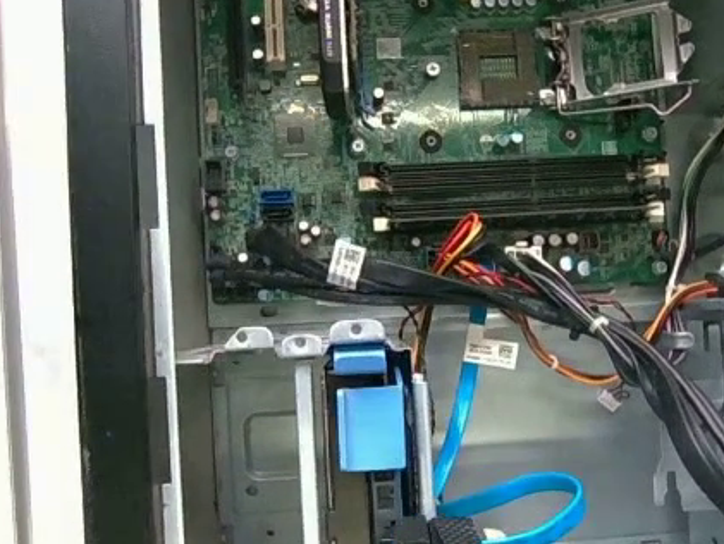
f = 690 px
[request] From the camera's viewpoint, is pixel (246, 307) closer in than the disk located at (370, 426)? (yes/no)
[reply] no
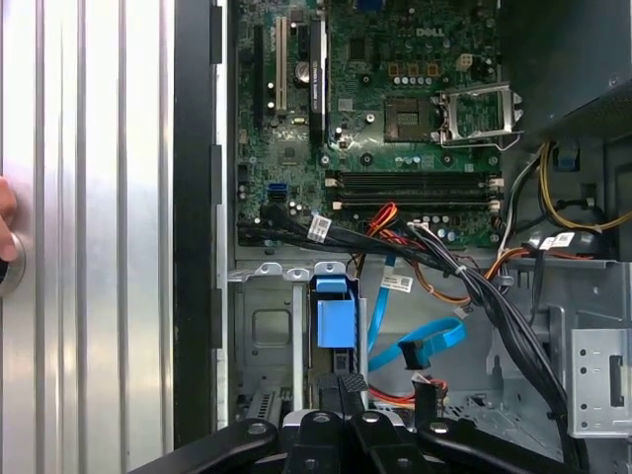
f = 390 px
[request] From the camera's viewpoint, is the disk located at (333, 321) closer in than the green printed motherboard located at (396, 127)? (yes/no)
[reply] yes
